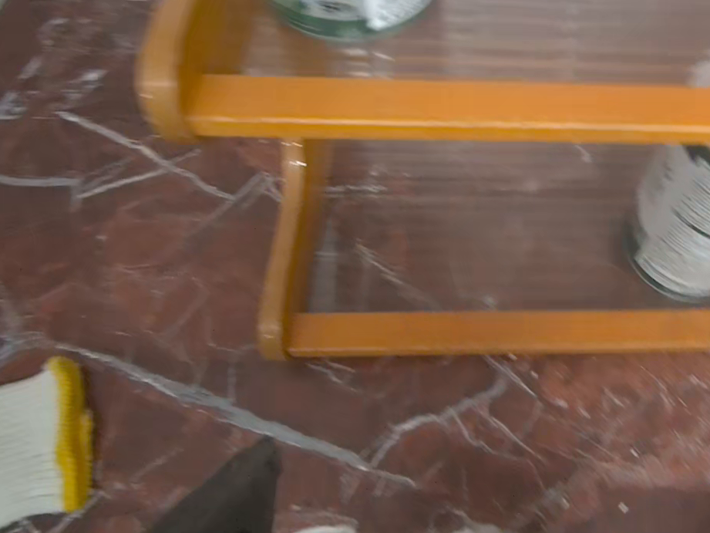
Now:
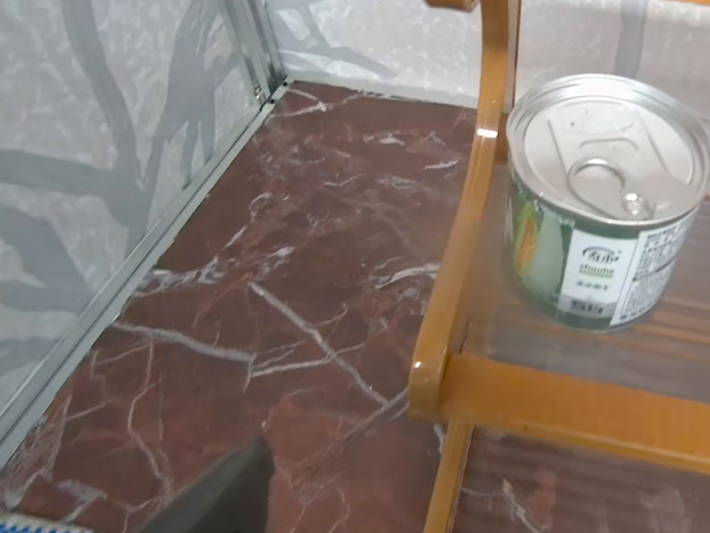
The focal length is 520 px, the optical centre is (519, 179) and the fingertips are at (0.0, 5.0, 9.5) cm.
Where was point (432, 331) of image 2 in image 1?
[157, 47]
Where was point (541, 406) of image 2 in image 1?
[301, 106]
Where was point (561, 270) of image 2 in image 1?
out of view
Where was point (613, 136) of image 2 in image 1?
out of view
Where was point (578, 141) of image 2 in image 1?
out of view
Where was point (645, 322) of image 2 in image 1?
[416, 28]
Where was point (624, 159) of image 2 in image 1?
out of view
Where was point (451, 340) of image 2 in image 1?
[189, 56]
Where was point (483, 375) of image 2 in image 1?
[235, 88]
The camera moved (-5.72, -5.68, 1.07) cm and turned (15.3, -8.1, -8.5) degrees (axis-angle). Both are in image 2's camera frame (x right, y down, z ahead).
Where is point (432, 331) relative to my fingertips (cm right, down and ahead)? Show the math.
Match in image 1: (157, 47)
Lens distortion: small, but non-square pixels can throw off triangulation
Estimated depth: about 17.7 cm
Right of the camera: about -2.9 cm
Down from the camera: about 4.8 cm
From the fingertips = (right, down, depth) - fingertips = (-2.9, 4.8, 17.7) - (0.0, 5.0, 9.5) = (-2.9, -0.2, 8.2) cm
Would the fingertips close on that exact spot? no
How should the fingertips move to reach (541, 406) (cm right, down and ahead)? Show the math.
Match in image 1: (301, 106)
Lens distortion: small, but non-square pixels can throw off triangulation
Estimated depth: about 17.8 cm
Right of the camera: about 0.8 cm
Down from the camera: about 7.3 cm
From the fingertips = (right, down, depth) - fingertips = (0.8, 7.3, 17.8) - (0.0, 5.0, 9.5) = (0.8, 2.3, 8.3) cm
Would the fingertips close on that exact spot? no
